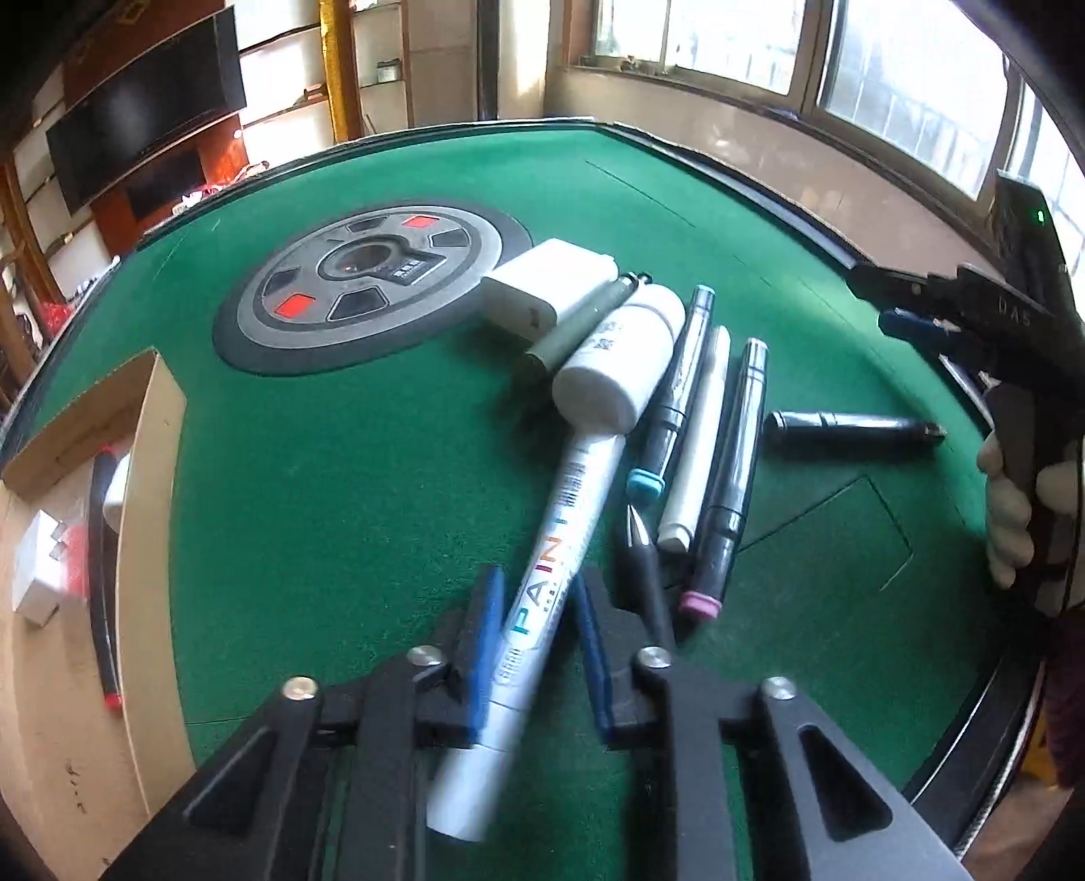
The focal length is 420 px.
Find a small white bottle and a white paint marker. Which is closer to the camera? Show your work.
Small white bottle: at (604, 387), depth ≈ 14.6 cm
White paint marker: at (465, 790), depth ≈ 8.3 cm
Compare the depths: 8.3 < 14.6
Closer: white paint marker
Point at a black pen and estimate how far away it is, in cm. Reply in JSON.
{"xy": [721, 527], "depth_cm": 13.2}
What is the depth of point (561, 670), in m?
0.12
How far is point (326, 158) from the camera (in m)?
0.45
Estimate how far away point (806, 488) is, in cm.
16.1
